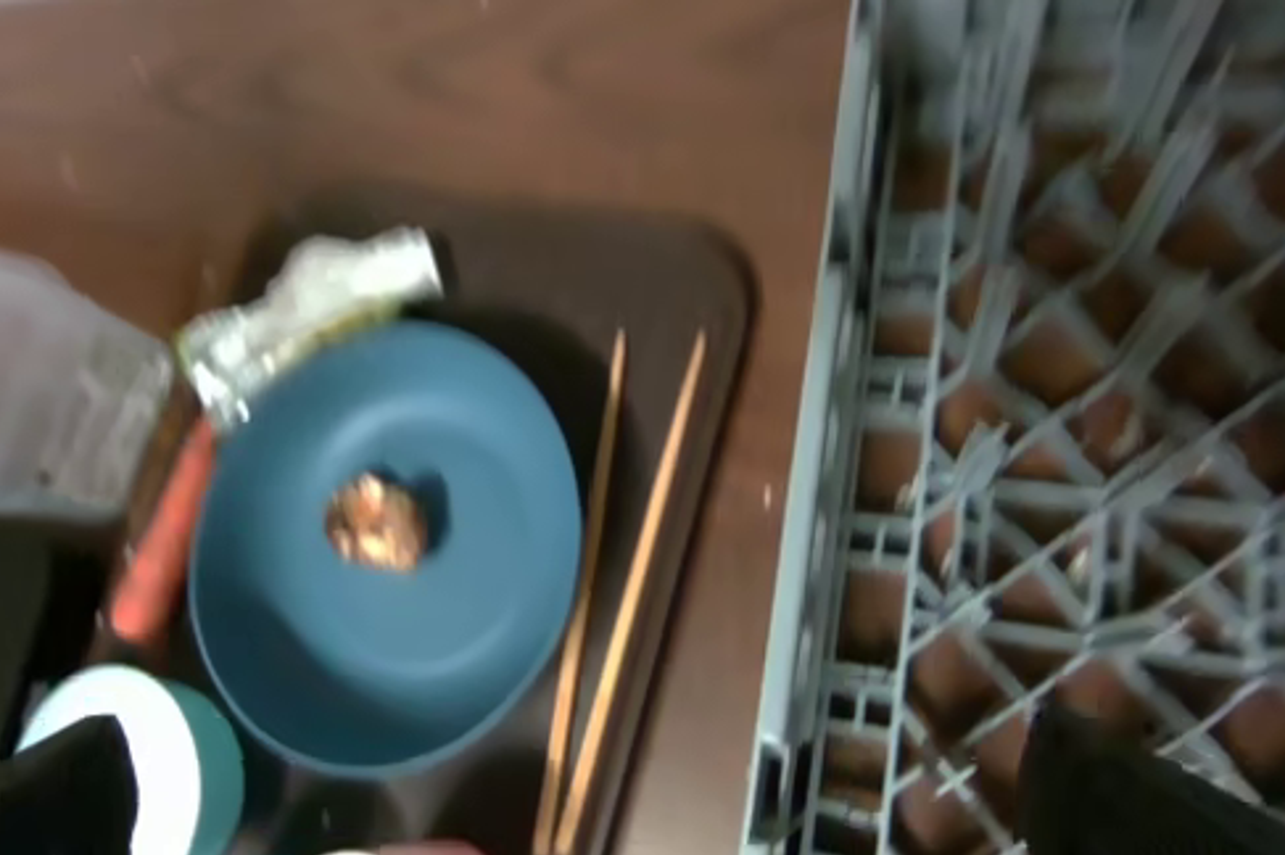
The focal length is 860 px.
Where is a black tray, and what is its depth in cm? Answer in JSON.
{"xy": [565, 275], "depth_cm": 43.8}
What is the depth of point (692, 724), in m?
0.371
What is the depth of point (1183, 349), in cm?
33.2
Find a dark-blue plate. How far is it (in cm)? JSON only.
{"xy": [370, 663], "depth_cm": 42.3}
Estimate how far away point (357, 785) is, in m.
0.413
